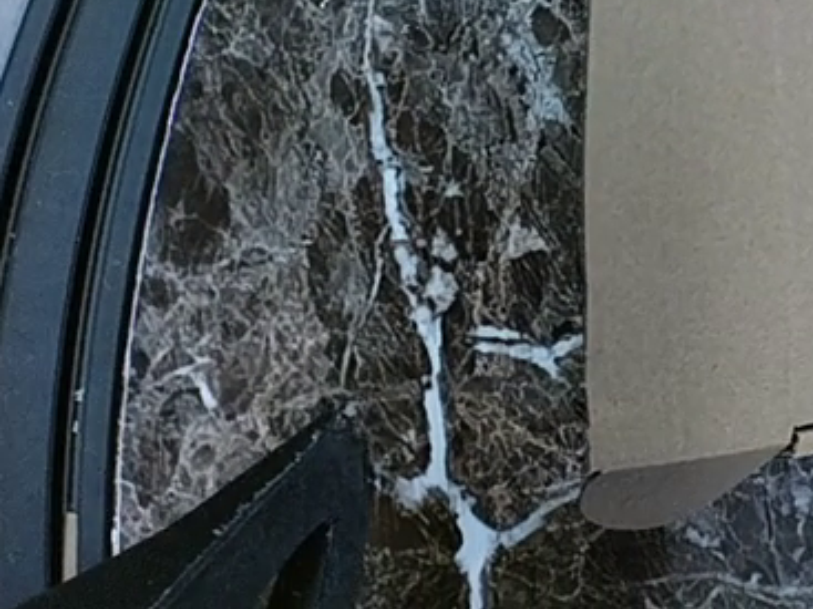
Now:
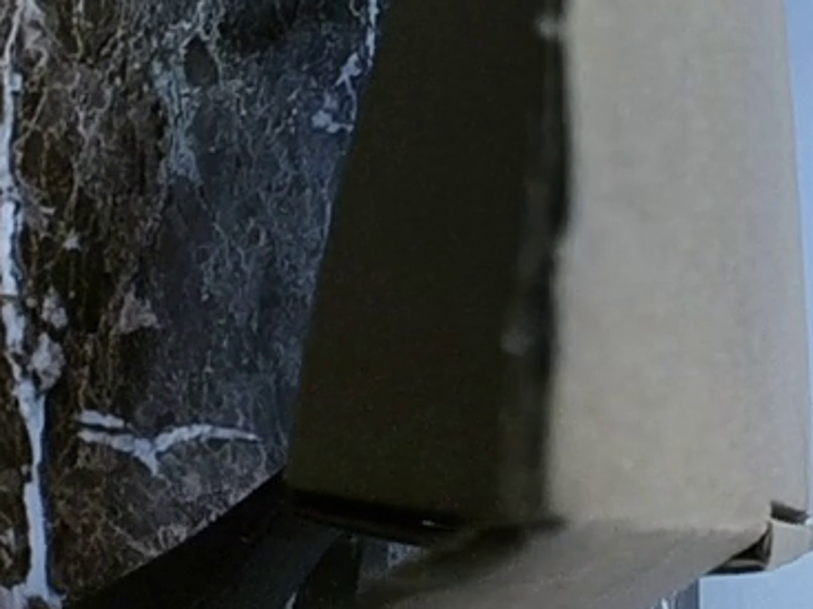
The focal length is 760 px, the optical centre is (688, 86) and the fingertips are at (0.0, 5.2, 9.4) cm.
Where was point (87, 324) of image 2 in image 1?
[476, 254]
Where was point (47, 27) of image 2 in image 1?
[397, 32]
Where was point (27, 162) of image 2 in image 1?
[401, 136]
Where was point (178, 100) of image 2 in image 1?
[534, 60]
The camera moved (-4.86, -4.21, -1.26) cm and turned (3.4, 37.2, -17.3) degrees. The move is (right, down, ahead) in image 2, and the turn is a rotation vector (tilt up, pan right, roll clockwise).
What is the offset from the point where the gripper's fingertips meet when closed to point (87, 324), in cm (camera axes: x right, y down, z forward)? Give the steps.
Match in image 1: (476, 254)
Lens distortion: too large to triangulate
Estimated depth ≈ 15.5 cm
Right of the camera ≈ -16.4 cm
Down from the camera ≈ 6.5 cm
From the fingertips = (right, down, depth) - fingertips = (-16.4, 6.5, 15.5) - (0.0, 5.2, 9.4) = (-16.4, 1.3, 6.1) cm
If I closed now, would that point be between the fingertips? no
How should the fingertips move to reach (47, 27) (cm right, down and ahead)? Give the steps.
Match in image 1: (397, 32)
Lens distortion: too large to triangulate
Estimated depth ≈ 15.8 cm
Right of the camera ≈ -17.8 cm
Down from the camera ≈ -1.6 cm
From the fingertips = (right, down, depth) - fingertips = (-17.8, -1.6, 15.8) - (0.0, 5.2, 9.4) = (-17.8, -6.8, 6.4) cm
If I closed now, would that point be between the fingertips? no
